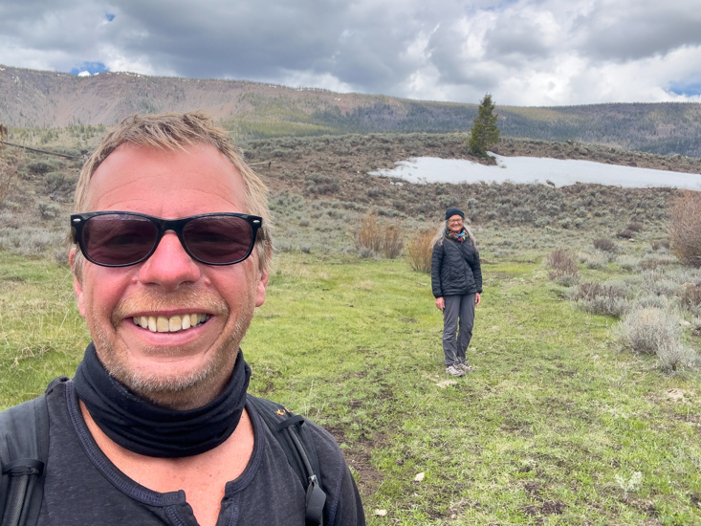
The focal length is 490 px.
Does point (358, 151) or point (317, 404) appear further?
point (358, 151)

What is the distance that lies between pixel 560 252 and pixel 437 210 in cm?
1341

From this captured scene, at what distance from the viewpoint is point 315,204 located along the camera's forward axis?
81.0 ft

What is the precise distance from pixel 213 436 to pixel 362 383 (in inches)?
180

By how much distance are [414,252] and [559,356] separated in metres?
6.77

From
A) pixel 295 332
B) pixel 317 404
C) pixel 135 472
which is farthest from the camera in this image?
pixel 295 332

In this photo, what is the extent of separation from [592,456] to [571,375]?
197 centimetres

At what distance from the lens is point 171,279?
1.10 meters

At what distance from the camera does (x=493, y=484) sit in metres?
3.56

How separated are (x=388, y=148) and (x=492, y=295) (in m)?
31.7

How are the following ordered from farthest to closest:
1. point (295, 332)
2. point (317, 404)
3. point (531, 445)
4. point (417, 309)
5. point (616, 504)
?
point (417, 309) → point (295, 332) → point (317, 404) → point (531, 445) → point (616, 504)

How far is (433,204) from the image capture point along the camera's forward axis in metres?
27.4

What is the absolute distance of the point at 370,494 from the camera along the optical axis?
3.54 metres

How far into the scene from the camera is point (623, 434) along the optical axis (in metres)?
4.16

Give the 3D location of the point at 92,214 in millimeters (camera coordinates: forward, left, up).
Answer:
(1166, 576, 110)

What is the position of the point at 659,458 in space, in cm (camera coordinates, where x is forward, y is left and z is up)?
(374, -247, -156)

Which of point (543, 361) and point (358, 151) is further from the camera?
point (358, 151)

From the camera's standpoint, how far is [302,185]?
29.0 meters

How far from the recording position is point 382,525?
319cm

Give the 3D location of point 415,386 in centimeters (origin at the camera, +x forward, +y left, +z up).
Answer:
(549, -74, -138)

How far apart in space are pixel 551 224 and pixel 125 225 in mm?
27271

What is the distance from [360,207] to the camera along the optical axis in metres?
24.9

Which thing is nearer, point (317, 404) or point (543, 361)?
point (317, 404)
